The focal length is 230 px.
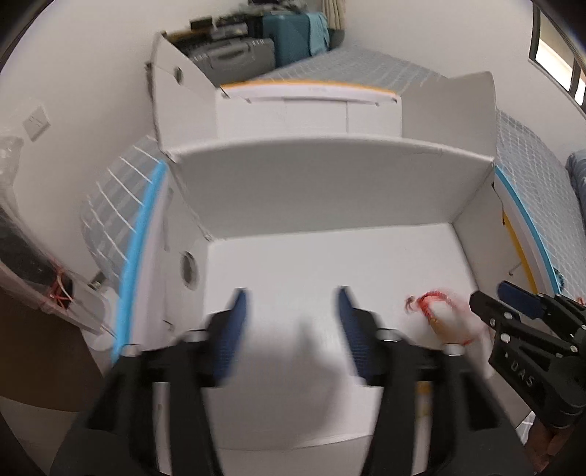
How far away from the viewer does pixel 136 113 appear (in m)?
0.591

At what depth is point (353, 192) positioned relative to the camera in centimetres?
20.4

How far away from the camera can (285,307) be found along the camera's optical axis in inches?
8.17

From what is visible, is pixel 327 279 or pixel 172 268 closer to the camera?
pixel 172 268

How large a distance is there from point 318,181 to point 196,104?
0.585 feet

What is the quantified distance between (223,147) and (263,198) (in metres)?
0.064

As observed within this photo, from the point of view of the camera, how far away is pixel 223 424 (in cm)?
14.5

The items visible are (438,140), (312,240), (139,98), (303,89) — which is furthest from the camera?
(139,98)

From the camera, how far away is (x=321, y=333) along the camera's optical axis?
7.63 inches

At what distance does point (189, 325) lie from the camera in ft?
0.538

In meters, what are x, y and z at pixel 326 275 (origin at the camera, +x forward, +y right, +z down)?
(0.225, 0.035, 0.035)

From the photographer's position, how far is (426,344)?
0.181 meters

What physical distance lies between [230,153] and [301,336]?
0.165 metres

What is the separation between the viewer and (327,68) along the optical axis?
65.8 cm

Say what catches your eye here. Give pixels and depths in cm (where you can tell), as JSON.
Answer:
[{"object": "red cord bracelet", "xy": [434, 306]}, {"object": "open white cardboard box", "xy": [329, 182], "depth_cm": 19.1}]

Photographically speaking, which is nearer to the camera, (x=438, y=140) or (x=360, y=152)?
(x=360, y=152)

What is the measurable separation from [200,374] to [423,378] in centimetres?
7.9

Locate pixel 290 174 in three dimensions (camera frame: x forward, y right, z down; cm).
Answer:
(17.9, -0.1, -5.5)
